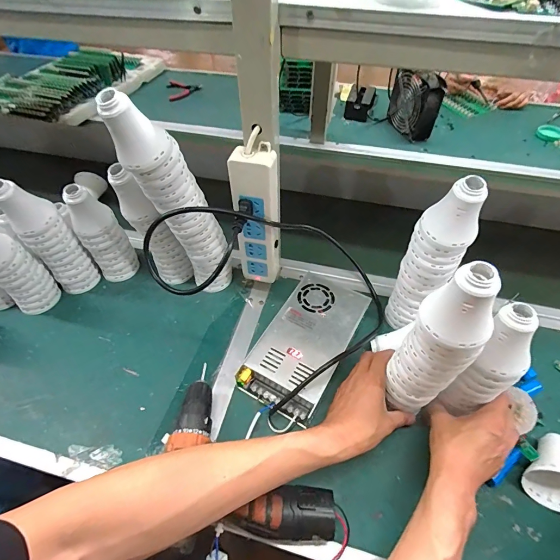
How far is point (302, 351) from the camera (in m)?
0.496
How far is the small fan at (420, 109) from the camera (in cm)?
92.0
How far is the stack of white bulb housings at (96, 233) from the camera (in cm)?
58.6
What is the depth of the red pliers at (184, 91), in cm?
117.7
